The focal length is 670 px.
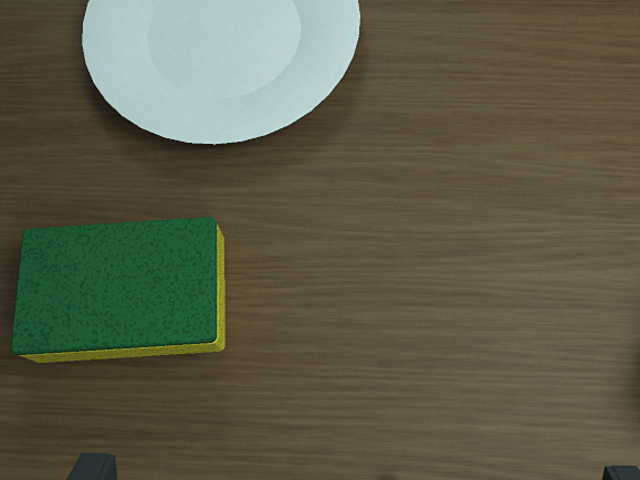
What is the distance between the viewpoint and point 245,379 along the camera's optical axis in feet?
1.213

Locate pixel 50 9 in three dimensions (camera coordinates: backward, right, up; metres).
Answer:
(-0.460, -0.183, 0.157)

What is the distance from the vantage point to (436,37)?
0.440m

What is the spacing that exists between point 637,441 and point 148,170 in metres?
0.315

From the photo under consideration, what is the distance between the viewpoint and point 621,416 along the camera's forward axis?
35.5cm

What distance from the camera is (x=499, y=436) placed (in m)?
0.354

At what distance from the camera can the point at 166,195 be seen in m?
0.409

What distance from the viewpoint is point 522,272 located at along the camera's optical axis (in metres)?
0.384

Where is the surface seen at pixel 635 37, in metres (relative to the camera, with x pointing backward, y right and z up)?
(-0.434, 0.205, 0.132)

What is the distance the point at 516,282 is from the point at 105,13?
310mm

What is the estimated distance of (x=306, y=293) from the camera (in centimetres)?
38.5

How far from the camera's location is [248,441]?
35.9 centimetres

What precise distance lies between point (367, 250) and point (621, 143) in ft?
0.560
